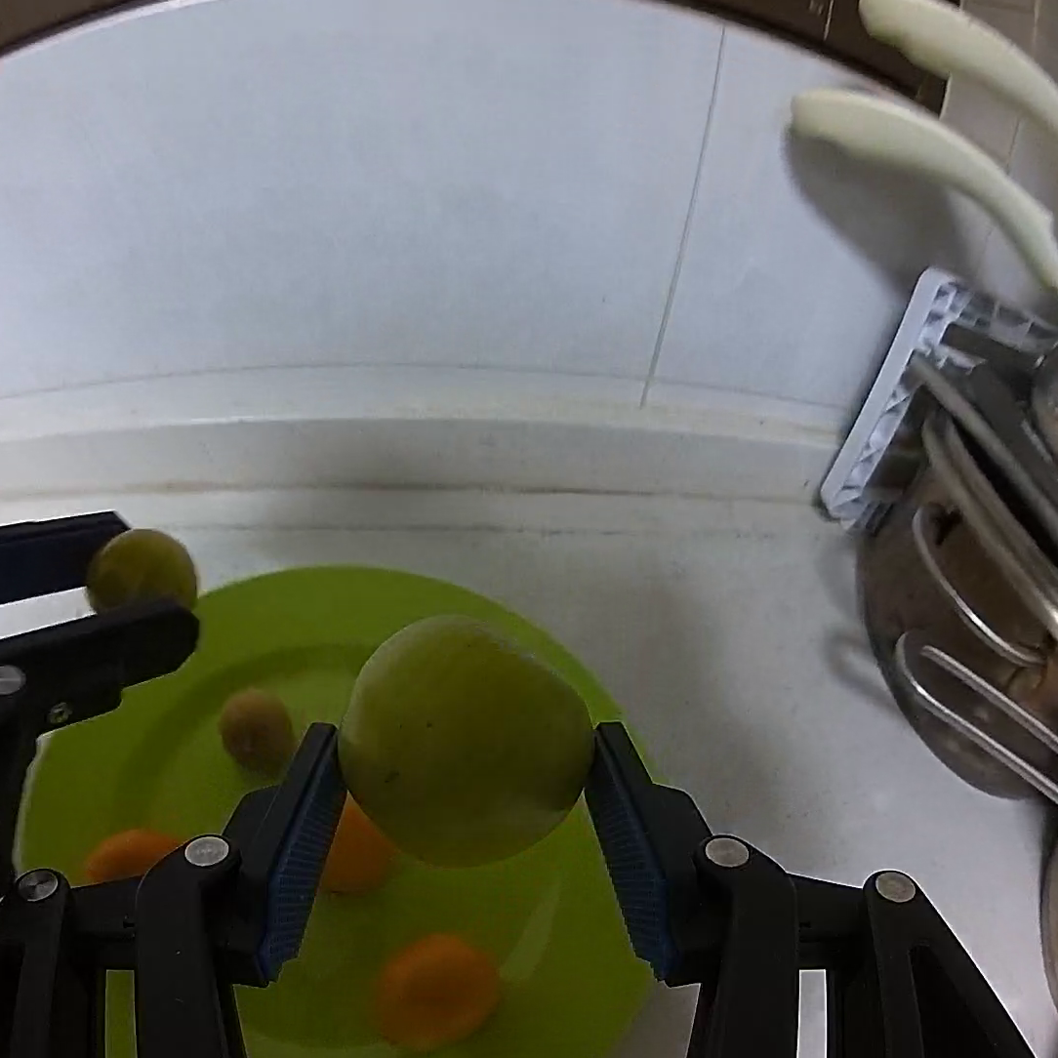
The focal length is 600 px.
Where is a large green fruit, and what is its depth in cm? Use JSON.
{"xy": [469, 751], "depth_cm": 9.5}
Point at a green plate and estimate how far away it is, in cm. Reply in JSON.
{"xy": [261, 614], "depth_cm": 23.0}
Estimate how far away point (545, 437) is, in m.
0.293
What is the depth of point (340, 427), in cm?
28.3
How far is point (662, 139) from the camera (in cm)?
19.1
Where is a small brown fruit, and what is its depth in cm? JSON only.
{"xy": [256, 727], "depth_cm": 18.8}
